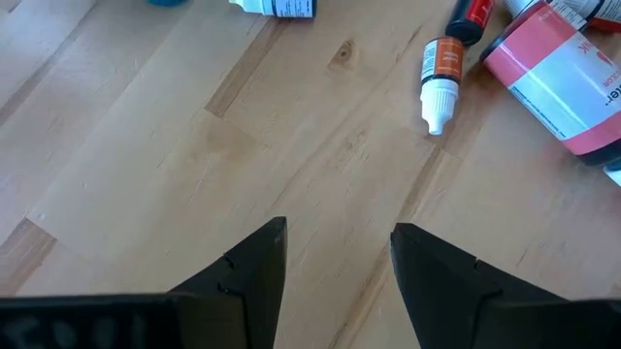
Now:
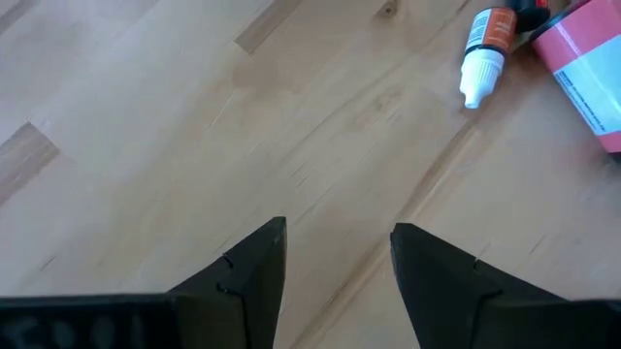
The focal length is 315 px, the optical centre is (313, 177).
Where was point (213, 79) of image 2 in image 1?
[190, 147]
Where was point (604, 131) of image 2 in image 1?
[564, 136]
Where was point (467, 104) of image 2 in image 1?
[431, 131]
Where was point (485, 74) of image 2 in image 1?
[442, 102]
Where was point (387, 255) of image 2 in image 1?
[379, 289]
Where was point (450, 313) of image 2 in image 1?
on the gripper
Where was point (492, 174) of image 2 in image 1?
[468, 192]
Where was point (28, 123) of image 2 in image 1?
[25, 219]
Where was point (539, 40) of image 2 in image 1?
[488, 60]
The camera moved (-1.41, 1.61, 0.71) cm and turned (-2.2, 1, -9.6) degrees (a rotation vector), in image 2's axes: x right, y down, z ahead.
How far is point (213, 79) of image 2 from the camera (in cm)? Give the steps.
Match in image 1: (190, 147)
Lens distortion: small
Corrected for the turn = (190, 147) rotated by (2.2, -1, 9.6) degrees = (191, 114)
Disparity in y = 114 − 79 = 35 px
Pixels from centre = 114 − 177 = -63 px
Depth = (focal length × move down − pixels from centre × move ahead) ÷ disparity = (315 × 1.61 − (-63) × 0.71) ÷ 35 = (507.15 − (-44.73)) ÷ 35 = 551.88 ÷ 35 = 15.8 cm
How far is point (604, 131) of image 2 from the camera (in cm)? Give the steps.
Match in image 1: (564, 136)
Lens distortion: small
Corrected for the turn = (564, 136) rotated by (2.2, -1, 9.6) degrees = (560, 166)
Disparity in x = 560 − 604 = -44 px
Pixels from centre = 560 − 313 = 247 px
Depth = (focal length × move right − pixels from centre × move ahead) ÷ disparity = (315 × (-1.41) − 247 × 0.71) ÷ (-44) = (-444.15 − 175.37) ÷ (-44) = -619.52 ÷ (-44) = 14.1 cm
